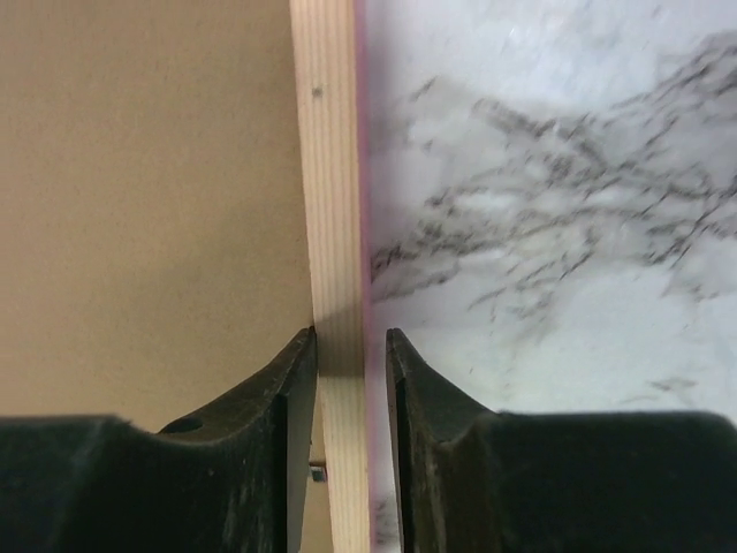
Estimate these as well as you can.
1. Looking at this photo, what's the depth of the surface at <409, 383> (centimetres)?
Close to 9.7 cm.
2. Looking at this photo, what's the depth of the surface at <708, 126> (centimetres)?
Close to 12.2 cm.
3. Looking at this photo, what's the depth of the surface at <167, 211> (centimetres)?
Close to 14.3 cm.
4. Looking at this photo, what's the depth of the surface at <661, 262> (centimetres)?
Close to 13.8 cm.
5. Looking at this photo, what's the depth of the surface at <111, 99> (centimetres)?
Close to 13.1 cm.
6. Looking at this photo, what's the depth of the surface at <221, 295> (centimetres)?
Close to 15.4 cm.
